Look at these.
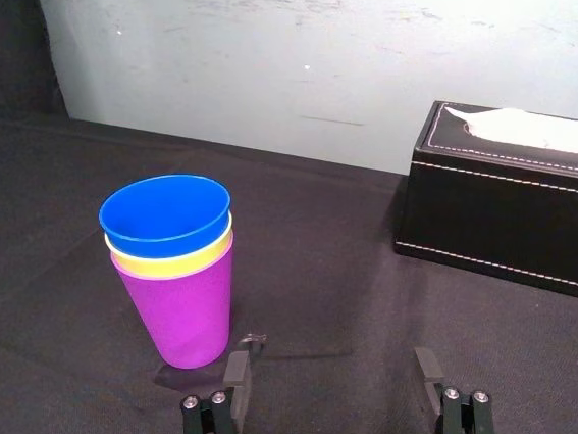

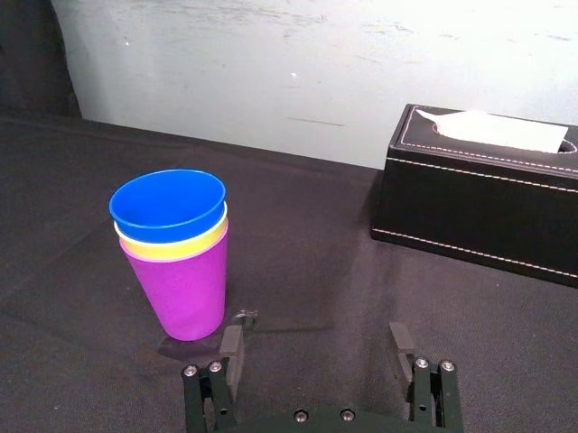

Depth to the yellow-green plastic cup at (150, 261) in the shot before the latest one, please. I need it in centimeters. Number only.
18.6
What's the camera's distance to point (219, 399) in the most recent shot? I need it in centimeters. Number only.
13.6
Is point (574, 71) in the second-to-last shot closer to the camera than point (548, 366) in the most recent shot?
nope
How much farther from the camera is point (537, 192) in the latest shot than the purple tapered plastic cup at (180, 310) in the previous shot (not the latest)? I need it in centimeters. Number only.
5.8
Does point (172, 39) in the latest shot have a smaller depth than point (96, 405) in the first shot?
nope
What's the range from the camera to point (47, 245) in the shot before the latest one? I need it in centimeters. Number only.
35.1
